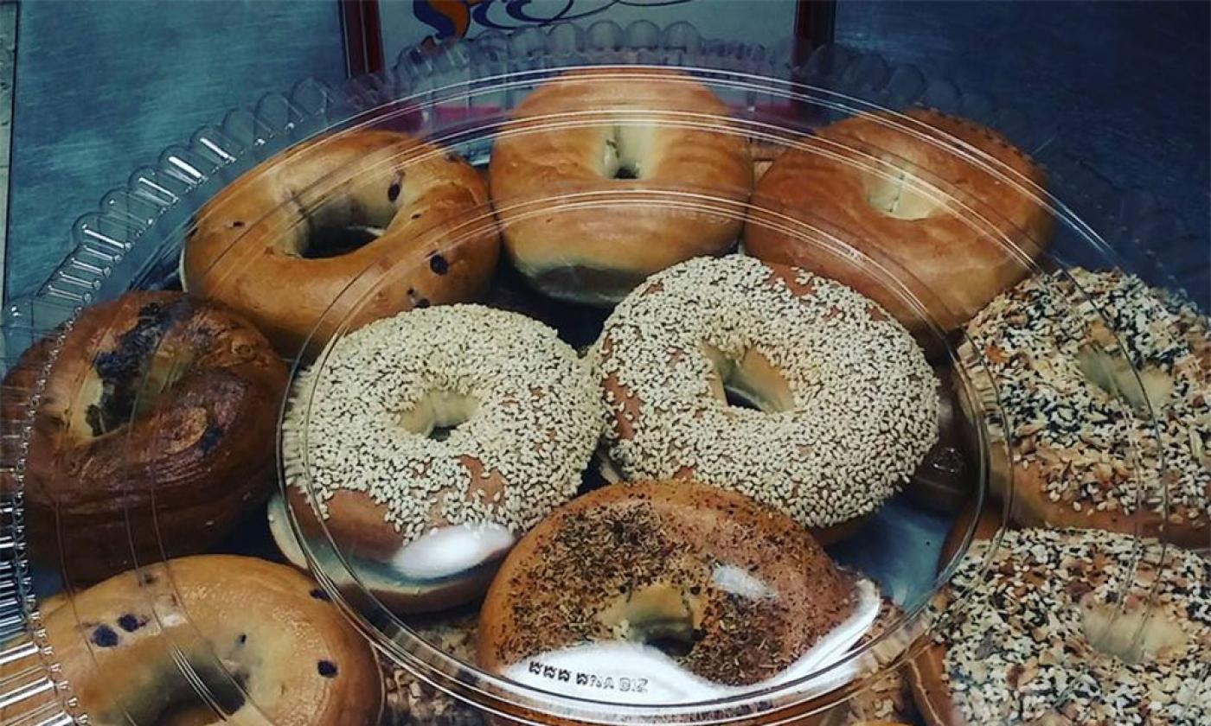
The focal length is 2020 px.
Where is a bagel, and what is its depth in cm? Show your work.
Pixel: (669, 598)
Edge pixels: (484, 601), (877, 595)
Size in pixels = √((877 − 484)² + (601 − 595)²) = 393 px
Actual size ≈ 11.3 cm
Depth = focal length × actual size ÷ size in pixels = 2020 × 11.3 ÷ 393 = 58.1 cm
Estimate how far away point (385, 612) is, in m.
0.593
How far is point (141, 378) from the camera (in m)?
0.638
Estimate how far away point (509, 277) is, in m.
0.686
